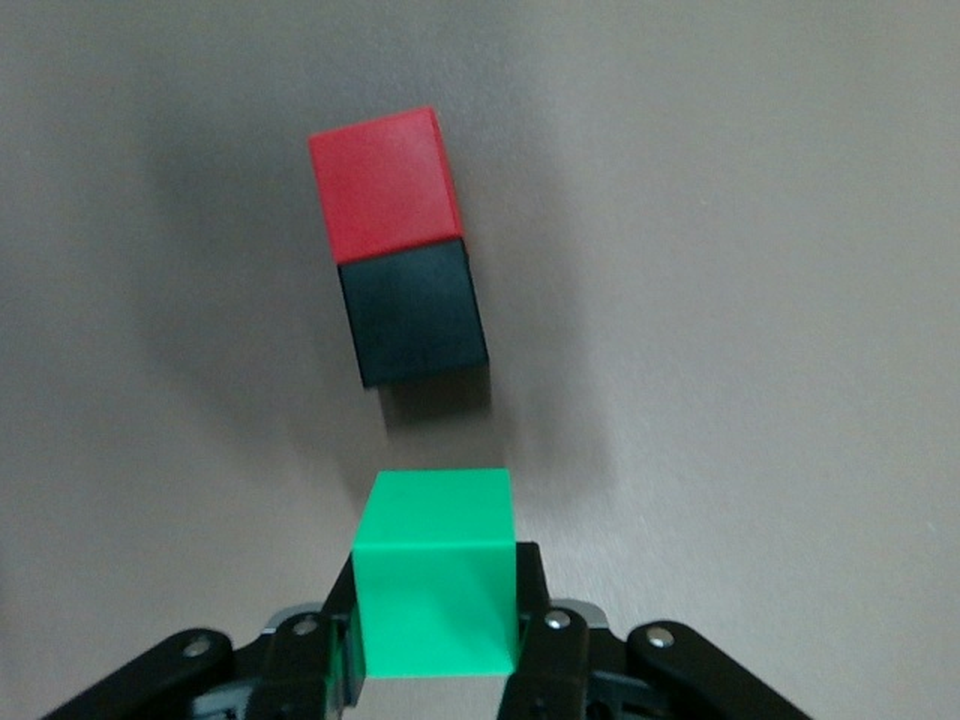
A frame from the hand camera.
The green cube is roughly 34 mm across.
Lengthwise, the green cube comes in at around 47 mm.
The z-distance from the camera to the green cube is 121 mm.
